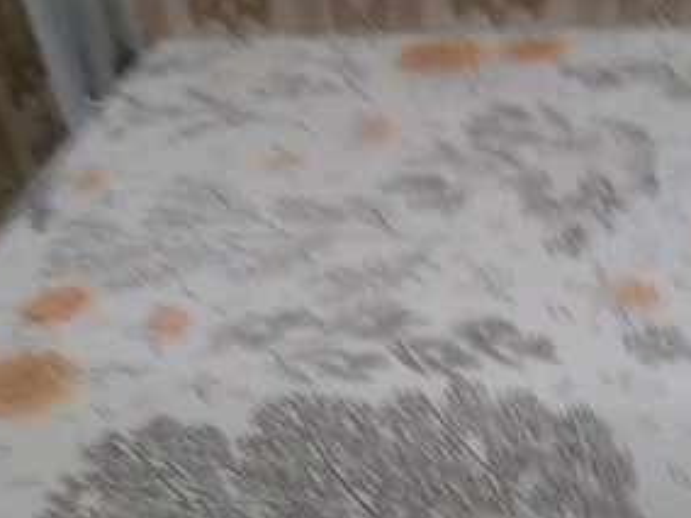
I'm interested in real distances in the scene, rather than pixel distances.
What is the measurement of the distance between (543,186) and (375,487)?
0.489 feet

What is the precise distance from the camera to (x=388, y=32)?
0.509 m

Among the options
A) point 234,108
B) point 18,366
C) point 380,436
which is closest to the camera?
point 380,436

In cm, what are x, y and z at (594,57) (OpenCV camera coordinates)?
(10.7, -8.6, 42.5)

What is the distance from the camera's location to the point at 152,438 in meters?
0.270

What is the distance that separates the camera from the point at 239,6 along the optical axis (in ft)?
1.701

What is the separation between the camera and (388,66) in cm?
44.3

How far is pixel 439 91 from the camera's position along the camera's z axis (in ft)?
1.375

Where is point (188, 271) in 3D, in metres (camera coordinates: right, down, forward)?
(-0.056, 0.005, 0.335)

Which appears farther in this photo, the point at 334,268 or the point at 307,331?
the point at 334,268

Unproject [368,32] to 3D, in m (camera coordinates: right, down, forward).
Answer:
(0.011, -0.117, 0.511)

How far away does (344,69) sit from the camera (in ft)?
1.465

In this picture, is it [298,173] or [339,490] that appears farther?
[298,173]

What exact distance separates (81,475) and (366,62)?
0.256 meters

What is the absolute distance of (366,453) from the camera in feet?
0.841

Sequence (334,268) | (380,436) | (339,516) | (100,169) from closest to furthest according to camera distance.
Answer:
(339,516), (380,436), (334,268), (100,169)

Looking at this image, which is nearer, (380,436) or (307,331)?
(380,436)

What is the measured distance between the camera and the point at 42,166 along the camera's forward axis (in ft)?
1.694

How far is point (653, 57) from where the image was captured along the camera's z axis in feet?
1.373

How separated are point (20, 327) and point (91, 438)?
0.067 metres

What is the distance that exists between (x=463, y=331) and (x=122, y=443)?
10.8 centimetres

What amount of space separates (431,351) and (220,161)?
15.0 centimetres

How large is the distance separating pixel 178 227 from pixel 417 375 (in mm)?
125
